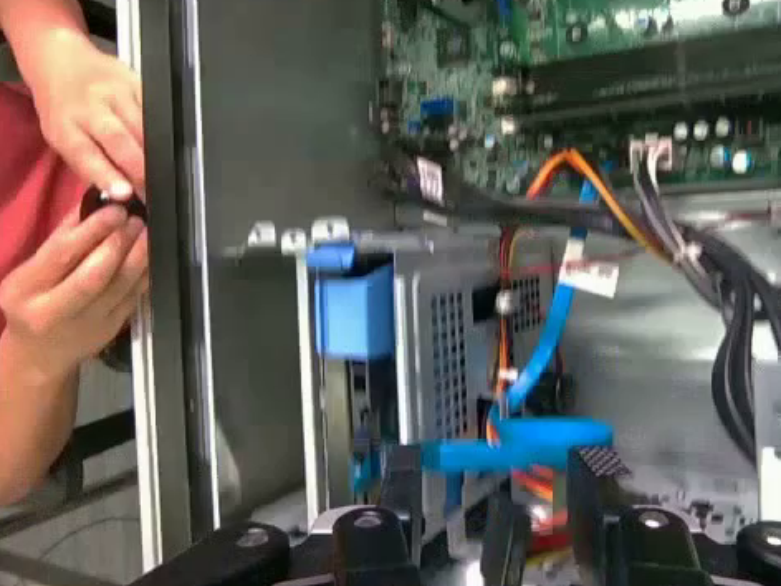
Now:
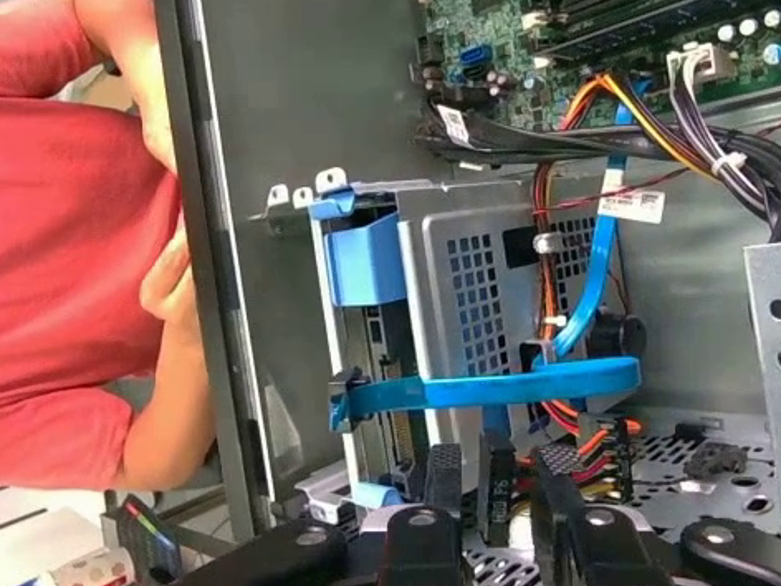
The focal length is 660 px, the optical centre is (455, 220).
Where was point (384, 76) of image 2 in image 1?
[346, 114]
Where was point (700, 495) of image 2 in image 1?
hidden
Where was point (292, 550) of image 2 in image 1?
on the gripper
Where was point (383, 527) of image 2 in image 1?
on the gripper
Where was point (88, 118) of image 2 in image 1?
out of view
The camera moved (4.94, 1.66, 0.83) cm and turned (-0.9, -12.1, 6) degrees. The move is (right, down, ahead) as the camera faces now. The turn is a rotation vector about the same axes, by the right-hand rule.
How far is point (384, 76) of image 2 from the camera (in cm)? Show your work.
Same point in image 1: (346, 114)
Lens distortion: small
Corrected for the turn = (346, 114) rotated by (0.9, 12.1, -6) degrees = (475, 109)
Parallax in x = 475 − 384 = 91 px
Pixels from centre = 475 − 455 = 20 px
Depth = (focal length × move right − pixels from centre × move ahead) / parallax = (660 × 4.94 − 20 × 0.83) / 91 = (3260.4 − 16.6) / 91 = 3243.8 / 91 = 35.6 cm
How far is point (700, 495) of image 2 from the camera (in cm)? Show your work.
Same point in image 1: hidden, so can't triangulate
Depth by eye ≈ 24.8 cm
